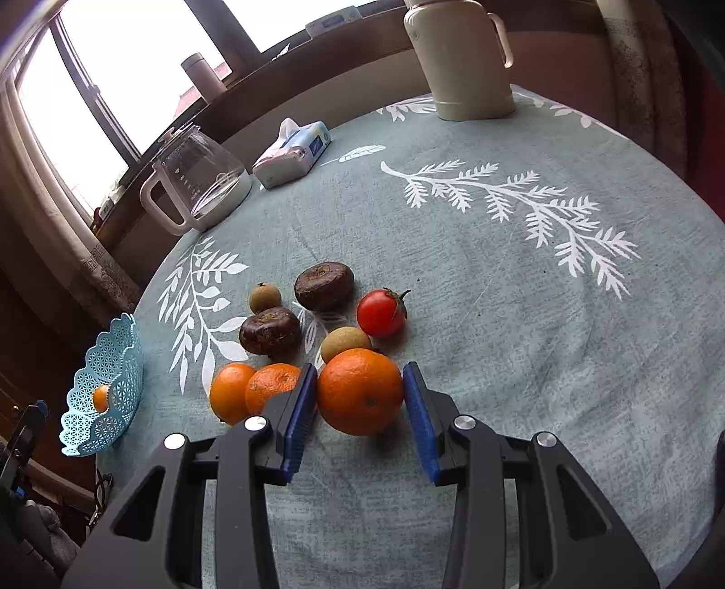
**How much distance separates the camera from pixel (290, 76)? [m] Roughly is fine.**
0.48 m

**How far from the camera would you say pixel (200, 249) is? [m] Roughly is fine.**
0.40 m

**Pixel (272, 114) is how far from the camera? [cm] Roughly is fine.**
55 cm

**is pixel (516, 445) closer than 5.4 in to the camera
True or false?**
true

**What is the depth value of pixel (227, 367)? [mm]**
162 mm

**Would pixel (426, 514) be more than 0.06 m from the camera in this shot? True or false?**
true

